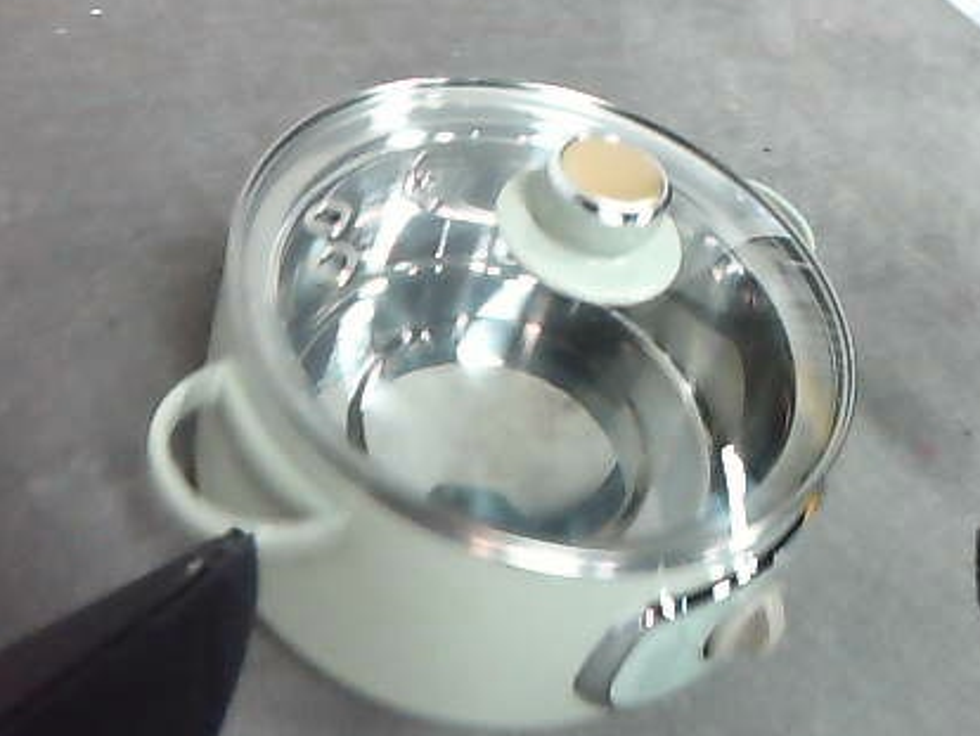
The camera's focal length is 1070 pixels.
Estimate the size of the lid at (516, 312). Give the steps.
True size ≈ 23.3 cm
Opposite edges: (255, 177), (822, 472)
Apparent size = √((822 - 255)² + (472 - 177)²) = 639 px
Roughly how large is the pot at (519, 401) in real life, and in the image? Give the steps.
True size ≈ 26.9 cm
Opposite edges: (395, 706), (629, 117)
Apparent size = √((629 - 395)² + (706 - 117)²) = 634 px
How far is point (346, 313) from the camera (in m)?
0.453
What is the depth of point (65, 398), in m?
0.469
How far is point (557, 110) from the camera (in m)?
0.480
